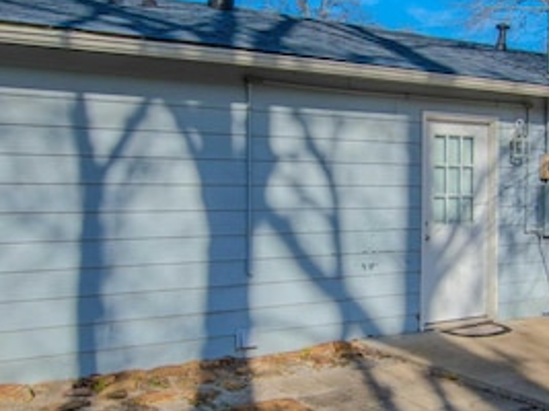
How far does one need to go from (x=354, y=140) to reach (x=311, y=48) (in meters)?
0.83

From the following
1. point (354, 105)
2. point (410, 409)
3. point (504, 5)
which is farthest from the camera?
point (504, 5)

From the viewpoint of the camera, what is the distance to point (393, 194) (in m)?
6.27

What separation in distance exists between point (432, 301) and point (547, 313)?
1.56 m

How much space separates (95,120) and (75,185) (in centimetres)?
47

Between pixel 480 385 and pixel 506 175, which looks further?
pixel 506 175

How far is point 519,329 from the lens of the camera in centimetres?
645

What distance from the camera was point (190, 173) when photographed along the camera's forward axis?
5.37 metres

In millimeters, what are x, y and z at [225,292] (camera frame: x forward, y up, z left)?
(5506, -665, 364)

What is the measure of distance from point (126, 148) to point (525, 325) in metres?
3.98

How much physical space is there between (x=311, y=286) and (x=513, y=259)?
7.69 feet

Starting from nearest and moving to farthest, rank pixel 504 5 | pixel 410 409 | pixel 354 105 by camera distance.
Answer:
1. pixel 410 409
2. pixel 354 105
3. pixel 504 5

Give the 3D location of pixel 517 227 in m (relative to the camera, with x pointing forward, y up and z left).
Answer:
(7.03, -0.22, -2.41)

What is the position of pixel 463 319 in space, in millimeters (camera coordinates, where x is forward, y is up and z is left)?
(6725, -1083, -1798)

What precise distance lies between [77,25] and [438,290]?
3791 millimetres

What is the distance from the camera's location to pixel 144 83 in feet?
17.1

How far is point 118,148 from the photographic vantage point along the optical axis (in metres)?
5.14

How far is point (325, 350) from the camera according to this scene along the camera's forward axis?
5.76 metres

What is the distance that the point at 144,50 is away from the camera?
4.90 m

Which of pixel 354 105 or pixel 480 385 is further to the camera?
pixel 354 105

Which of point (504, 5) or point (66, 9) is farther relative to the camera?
point (504, 5)

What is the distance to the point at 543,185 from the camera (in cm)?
718

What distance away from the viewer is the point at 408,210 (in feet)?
20.8
